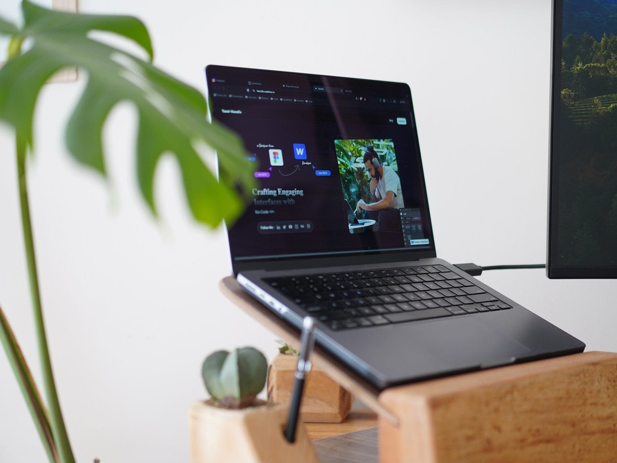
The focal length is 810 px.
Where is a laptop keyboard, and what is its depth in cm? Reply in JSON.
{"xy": [384, 295], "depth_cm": 80.7}
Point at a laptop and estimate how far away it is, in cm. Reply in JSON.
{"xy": [359, 268], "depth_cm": 89.8}
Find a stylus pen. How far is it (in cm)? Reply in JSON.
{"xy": [300, 377], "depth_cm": 66.7}
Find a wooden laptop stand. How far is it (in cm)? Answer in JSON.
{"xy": [497, 407], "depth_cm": 66.7}
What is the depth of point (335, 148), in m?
0.946
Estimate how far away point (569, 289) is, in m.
1.254
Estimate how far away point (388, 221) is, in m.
0.968
